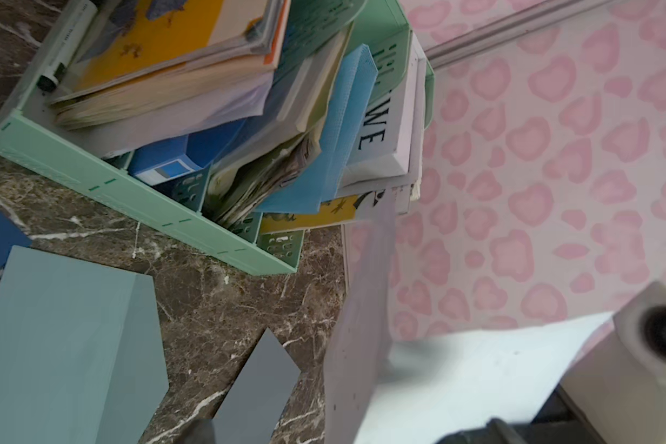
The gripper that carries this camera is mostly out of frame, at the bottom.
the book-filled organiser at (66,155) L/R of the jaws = Left
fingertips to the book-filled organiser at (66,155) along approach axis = 24 cm
